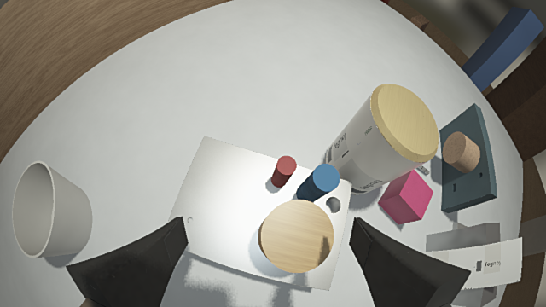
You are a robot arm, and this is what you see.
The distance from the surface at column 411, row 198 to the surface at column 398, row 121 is 10.3 cm.
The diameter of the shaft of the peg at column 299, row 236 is 4.6 cm.
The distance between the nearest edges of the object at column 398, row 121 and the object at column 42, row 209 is 27.8 cm.
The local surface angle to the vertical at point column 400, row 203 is 1°.
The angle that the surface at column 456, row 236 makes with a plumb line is 0°.
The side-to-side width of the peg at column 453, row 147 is 4.6 cm.
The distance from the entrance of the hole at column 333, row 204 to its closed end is 2.2 cm.
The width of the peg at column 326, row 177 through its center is 1.9 cm.
